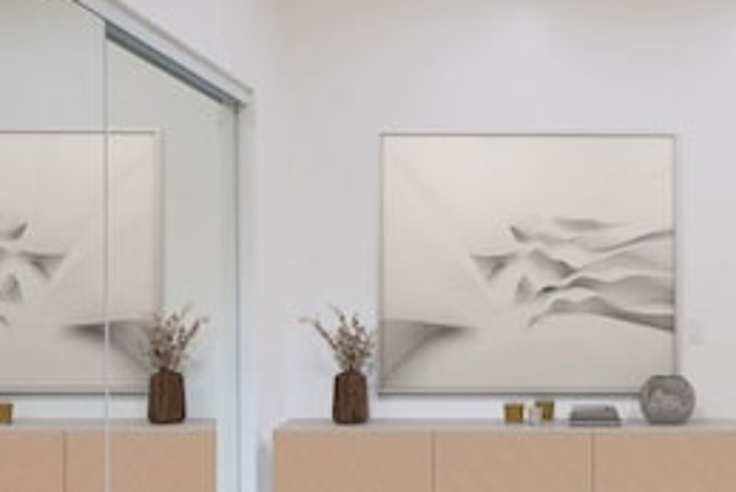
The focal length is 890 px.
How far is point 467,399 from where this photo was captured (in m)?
3.88

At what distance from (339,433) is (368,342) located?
0.48 metres

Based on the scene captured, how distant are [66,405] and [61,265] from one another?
37cm

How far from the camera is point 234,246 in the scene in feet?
12.2

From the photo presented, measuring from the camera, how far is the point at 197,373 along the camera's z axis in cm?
325

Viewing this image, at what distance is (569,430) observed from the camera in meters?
3.43

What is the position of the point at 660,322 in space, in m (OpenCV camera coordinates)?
(1.28, 0.33, 3.71)

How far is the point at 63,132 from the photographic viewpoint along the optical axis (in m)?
2.55

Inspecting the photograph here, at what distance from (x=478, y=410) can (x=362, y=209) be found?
1035 millimetres

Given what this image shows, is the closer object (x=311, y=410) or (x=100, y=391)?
(x=100, y=391)

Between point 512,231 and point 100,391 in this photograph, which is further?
point 512,231

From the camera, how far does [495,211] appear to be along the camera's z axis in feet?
12.9

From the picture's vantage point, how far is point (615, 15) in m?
3.87

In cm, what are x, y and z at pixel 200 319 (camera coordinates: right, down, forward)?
(-57, 27, 334)

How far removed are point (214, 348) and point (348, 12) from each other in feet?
5.37

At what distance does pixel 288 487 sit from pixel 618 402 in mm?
1436

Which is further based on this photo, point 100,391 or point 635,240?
point 635,240

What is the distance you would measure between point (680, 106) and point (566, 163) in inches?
22.2

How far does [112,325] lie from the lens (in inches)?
108

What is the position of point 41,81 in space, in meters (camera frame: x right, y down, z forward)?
(-0.78, -0.40, 2.47)

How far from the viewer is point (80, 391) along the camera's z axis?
2.60 meters
